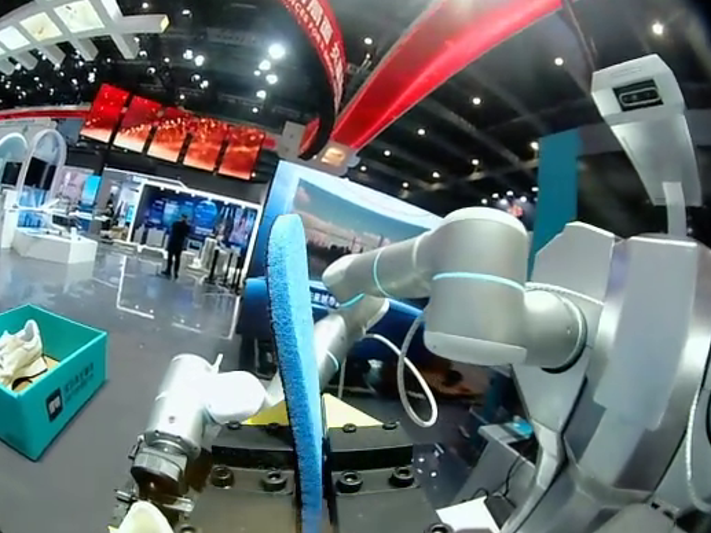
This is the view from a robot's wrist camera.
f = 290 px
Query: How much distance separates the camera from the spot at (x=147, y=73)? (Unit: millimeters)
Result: Around 4286 millimeters
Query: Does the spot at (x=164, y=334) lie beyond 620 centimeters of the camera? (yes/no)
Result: No
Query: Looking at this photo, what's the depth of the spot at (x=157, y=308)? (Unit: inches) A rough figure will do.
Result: Around 131 inches
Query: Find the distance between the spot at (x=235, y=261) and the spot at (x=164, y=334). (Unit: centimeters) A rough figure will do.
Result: Around 396 centimeters
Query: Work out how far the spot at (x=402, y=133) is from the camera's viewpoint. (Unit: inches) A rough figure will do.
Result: Around 263 inches
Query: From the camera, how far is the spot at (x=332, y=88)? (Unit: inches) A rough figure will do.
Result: Around 177 inches
